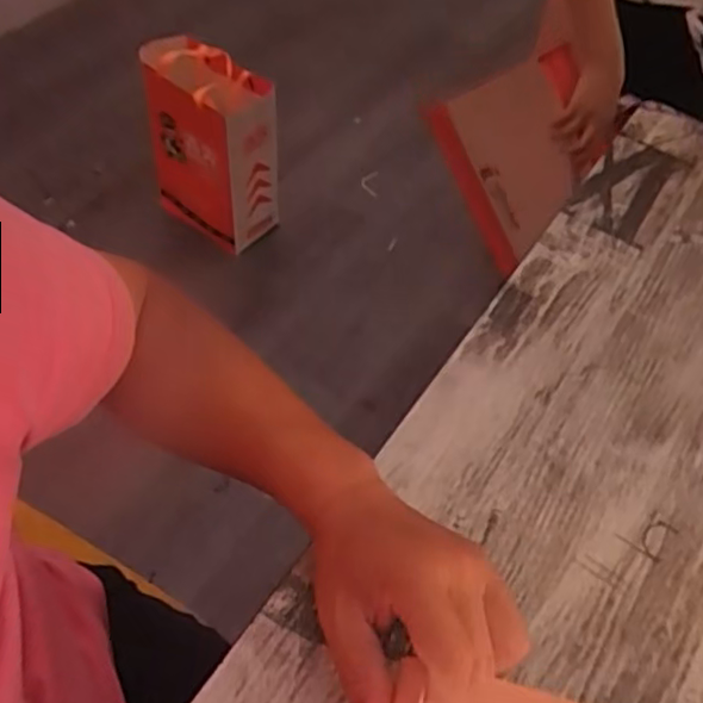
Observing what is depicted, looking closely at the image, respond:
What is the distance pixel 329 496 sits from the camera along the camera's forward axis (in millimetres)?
417

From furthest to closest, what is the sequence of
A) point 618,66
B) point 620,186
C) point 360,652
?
1. point 618,66
2. point 620,186
3. point 360,652

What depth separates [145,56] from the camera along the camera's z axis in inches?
53.51

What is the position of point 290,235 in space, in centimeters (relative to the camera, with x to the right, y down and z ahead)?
(-14.7, -27.8, 179.5)

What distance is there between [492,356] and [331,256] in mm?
1182

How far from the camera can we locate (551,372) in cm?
57.3

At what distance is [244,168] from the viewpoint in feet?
4.880

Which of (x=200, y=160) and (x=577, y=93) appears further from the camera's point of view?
(x=200, y=160)

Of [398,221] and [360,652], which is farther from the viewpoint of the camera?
[398,221]

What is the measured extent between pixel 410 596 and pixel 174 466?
3.145ft

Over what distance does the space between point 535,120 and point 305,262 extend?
722mm

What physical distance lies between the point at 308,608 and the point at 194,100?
1.126 metres

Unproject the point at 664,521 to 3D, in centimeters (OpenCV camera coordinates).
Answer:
(21.2, 11.5, 50.8)

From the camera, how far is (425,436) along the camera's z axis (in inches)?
20.99

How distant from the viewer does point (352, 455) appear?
44.3 centimetres

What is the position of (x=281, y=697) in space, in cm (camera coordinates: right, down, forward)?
(-4.0, 19.7, 42.6)

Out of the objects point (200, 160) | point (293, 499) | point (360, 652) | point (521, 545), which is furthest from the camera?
point (200, 160)

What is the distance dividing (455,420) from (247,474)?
16.7 cm

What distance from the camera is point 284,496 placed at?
43.2cm

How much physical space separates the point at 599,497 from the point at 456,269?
1.087 m

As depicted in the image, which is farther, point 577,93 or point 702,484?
point 577,93

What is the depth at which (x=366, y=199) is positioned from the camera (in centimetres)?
174.9

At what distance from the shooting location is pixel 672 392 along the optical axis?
22.66 inches
